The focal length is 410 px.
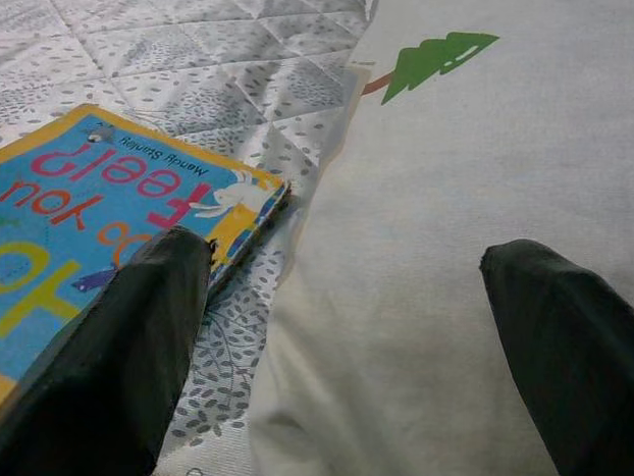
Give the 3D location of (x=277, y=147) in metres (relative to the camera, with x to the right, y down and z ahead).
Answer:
(-0.030, -0.069, 0.315)

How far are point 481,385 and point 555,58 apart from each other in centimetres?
10.4

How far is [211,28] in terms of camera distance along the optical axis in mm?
443

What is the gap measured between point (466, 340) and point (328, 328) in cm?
4.5

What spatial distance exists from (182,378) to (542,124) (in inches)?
4.63

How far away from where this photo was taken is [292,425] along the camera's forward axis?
0.15 m

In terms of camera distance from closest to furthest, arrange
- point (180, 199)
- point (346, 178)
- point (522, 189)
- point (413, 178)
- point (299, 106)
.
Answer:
point (522, 189)
point (413, 178)
point (346, 178)
point (180, 199)
point (299, 106)

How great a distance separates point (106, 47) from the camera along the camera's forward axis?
15.05 inches

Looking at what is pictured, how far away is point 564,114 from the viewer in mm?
120

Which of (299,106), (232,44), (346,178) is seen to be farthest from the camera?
(232,44)

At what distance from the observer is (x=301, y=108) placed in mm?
359

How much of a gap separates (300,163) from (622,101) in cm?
21.4

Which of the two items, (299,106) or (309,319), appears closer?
(309,319)

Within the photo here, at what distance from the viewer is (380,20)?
0.24 m

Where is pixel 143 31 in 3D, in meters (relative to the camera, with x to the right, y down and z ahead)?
(-0.176, -0.209, 0.417)

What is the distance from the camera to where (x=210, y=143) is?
305 mm

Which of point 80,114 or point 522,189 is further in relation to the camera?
point 80,114

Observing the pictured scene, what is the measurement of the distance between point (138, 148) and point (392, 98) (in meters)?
0.19

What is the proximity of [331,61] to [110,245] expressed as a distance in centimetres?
31.2

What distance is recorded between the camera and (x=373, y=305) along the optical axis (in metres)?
0.13

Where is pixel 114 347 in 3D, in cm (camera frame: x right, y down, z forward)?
(-2.8, 1.5, 5.8)

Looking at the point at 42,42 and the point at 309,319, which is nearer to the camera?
the point at 309,319

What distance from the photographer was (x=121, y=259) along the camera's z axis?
21.1cm
